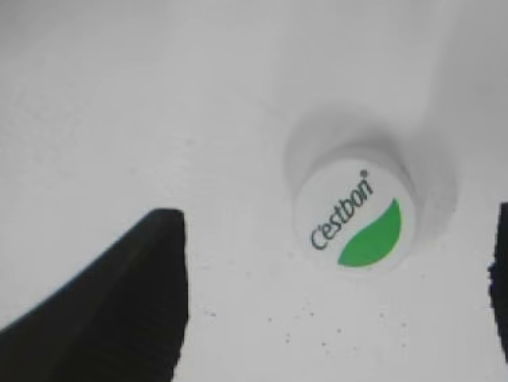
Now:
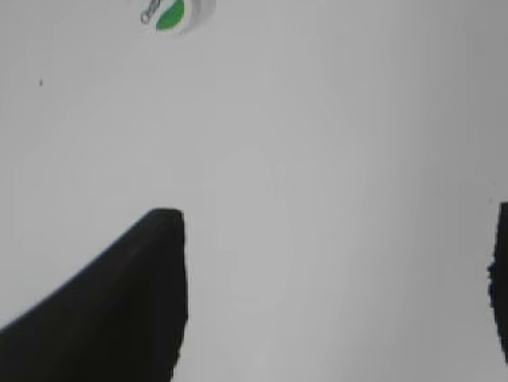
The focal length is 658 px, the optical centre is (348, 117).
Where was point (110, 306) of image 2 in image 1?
on the gripper
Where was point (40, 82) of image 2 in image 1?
hidden
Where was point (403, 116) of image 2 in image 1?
out of view
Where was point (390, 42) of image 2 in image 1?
out of view
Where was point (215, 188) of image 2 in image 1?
out of view
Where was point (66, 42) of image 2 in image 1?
hidden
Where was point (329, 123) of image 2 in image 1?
out of view
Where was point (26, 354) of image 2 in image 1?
on the gripper
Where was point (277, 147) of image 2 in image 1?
out of view
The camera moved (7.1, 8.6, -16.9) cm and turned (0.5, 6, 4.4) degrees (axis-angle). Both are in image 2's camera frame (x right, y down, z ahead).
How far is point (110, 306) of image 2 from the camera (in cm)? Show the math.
In image 1: it moves with the camera, so can't triangulate
Depth ≈ 8.6 cm
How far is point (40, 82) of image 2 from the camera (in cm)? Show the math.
In image 1: hidden, so can't triangulate
Depth ≈ 34.3 cm
